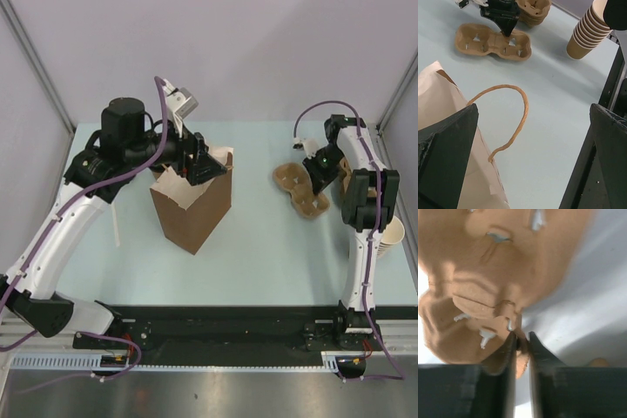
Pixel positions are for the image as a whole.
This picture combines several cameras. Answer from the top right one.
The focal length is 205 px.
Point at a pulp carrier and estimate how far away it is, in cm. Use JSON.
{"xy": [491, 47], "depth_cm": 57.7}
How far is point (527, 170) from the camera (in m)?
0.500
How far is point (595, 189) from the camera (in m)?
0.520
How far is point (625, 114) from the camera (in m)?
0.623
